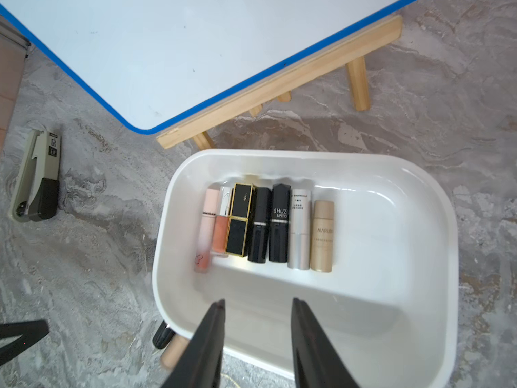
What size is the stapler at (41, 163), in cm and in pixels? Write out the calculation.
True span ≈ 14.4 cm
Opposite edges: (31, 220), (47, 132)
Span in pixels = sqrt((47 - 31)^2 + (220 - 132)^2) = 89 px
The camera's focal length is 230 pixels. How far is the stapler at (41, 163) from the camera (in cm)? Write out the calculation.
Distance from the camera = focal length * true span / span in pixels = 230 * 14.4 / 89 = 37.2 cm
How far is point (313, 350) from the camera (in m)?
0.07
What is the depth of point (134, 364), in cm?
29.4
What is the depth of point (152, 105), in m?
0.22
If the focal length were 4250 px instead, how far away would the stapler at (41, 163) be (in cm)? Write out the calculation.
Distance from the camera = focal length * true span / span in pixels = 4250 * 14.4 / 89 = 687.6 cm
